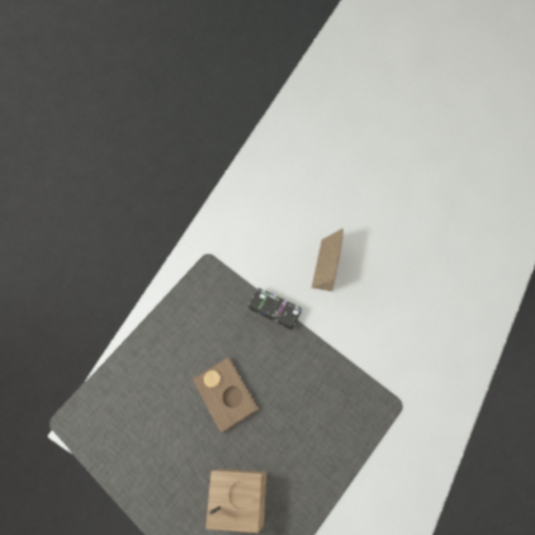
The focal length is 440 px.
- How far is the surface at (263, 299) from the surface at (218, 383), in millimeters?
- About 148 millimeters.
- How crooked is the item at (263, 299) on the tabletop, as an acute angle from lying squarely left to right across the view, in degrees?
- About 29 degrees.
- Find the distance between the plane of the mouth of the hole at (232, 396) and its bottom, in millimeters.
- About 13 millimeters.
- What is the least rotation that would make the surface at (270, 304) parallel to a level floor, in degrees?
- About 0 degrees.
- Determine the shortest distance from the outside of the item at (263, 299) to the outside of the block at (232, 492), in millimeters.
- About 212 millimeters.
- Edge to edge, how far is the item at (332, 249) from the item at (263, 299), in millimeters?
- About 44 millimeters.
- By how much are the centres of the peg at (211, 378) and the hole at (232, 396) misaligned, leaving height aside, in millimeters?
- About 42 millimeters.
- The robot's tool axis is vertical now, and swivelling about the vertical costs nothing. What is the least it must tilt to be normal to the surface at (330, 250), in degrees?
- About 58 degrees.
